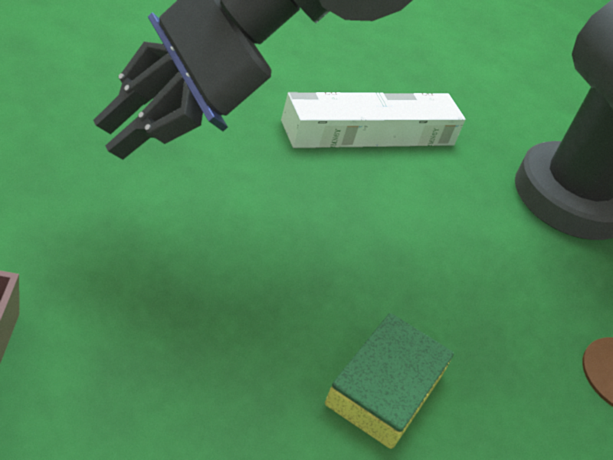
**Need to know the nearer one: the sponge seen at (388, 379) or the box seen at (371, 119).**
The closer one is the sponge.

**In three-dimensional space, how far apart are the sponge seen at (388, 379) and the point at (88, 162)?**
I'd say 375 millimeters.

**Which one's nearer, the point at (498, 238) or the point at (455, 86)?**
The point at (498, 238), by the look of it.

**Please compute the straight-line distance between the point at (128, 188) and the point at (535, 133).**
I get 529 millimeters.

